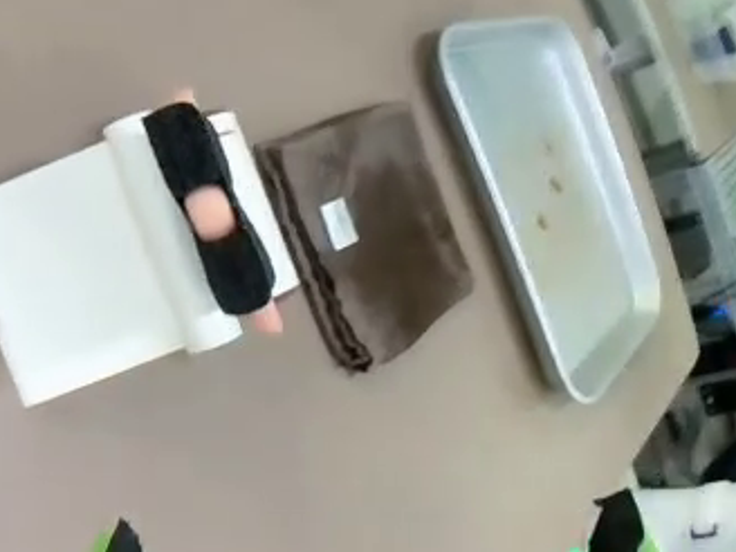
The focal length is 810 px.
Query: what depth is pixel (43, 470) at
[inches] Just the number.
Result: 14.2
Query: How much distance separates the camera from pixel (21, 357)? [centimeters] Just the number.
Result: 35.4
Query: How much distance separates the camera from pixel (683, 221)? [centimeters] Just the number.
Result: 282.6
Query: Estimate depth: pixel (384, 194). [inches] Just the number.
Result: 22.9
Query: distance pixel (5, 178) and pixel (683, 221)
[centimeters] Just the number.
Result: 279.4
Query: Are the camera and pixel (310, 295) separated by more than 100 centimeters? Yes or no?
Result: no
